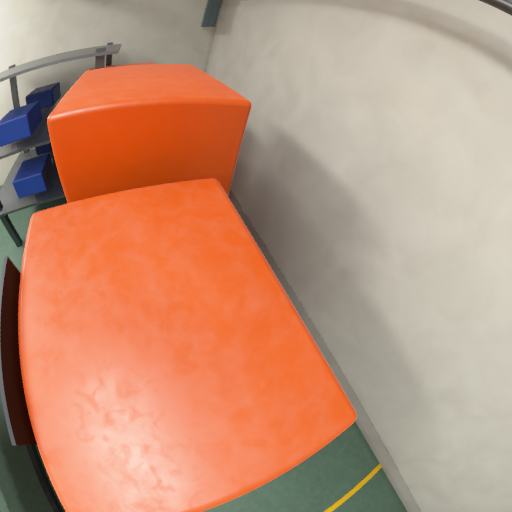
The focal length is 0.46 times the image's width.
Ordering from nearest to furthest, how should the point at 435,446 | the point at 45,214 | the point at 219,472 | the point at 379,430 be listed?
the point at 219,472, the point at 45,214, the point at 435,446, the point at 379,430

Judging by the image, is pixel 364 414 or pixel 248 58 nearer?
pixel 364 414

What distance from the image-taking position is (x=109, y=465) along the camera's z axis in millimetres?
190

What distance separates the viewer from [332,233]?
1327mm

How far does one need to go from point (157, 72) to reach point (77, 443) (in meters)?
1.17

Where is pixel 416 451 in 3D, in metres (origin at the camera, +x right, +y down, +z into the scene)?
(1.055, 1.285, 0.888)

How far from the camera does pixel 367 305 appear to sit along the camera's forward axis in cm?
119.7

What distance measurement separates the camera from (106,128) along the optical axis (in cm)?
46.0

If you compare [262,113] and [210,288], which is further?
[262,113]

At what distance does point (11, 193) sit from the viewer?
1222mm

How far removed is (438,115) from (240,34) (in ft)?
6.46

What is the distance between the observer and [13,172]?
1.36 metres

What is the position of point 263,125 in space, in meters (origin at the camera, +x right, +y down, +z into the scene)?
(0.058, -1.016, 1.630)

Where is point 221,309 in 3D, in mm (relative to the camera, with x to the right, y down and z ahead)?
(-61, 95, 405)

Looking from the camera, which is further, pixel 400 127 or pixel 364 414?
pixel 364 414

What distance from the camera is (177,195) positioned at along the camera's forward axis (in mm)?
554

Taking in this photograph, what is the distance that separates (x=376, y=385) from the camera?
119.7 cm

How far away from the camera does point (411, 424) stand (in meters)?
0.95

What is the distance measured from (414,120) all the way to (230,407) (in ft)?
3.77

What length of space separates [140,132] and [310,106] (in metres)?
1.08

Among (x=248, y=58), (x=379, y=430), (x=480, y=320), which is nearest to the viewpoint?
(x=480, y=320)

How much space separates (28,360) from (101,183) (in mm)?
531

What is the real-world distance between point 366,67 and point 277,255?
58.27 inches
